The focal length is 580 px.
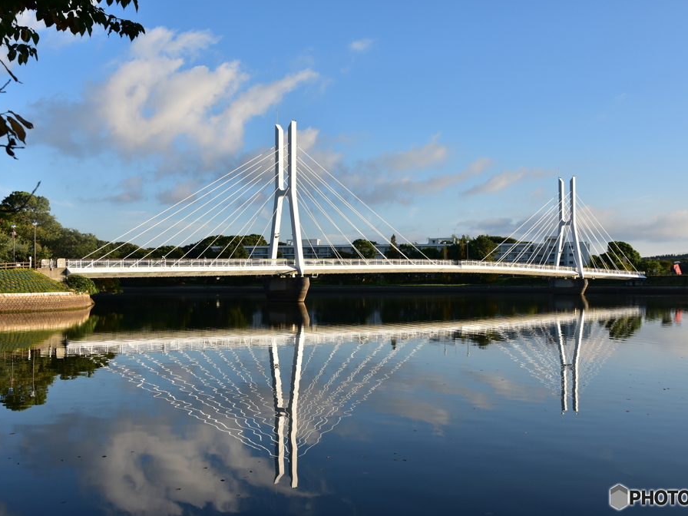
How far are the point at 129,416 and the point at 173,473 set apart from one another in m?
4.16

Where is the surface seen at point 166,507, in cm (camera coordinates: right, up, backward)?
(-246, -346, -814)

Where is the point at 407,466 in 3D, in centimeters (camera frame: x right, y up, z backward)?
(104, -343, -961)

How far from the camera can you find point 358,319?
139 ft

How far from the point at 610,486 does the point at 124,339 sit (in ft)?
81.6

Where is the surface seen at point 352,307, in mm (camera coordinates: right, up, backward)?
(788, -4795, -56504)

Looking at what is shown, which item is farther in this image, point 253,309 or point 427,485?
point 253,309

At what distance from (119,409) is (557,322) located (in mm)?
32185

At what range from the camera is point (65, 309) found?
4599cm

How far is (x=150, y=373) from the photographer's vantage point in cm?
1888

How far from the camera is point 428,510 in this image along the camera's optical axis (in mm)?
7880

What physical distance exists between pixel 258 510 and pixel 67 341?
22.2 metres

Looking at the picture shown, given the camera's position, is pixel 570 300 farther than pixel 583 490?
Yes

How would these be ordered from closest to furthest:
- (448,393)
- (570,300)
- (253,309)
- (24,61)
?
(24,61) → (448,393) → (253,309) → (570,300)

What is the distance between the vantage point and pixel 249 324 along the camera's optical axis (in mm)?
36988

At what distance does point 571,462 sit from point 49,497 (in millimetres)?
8140

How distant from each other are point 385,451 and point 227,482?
2907mm

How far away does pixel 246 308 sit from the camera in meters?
53.7

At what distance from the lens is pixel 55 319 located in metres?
39.3

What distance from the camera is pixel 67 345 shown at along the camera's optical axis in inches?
1005

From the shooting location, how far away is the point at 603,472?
9.35 meters

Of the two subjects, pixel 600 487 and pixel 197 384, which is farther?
pixel 197 384

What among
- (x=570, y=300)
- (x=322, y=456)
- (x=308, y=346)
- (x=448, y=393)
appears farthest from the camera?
(x=570, y=300)
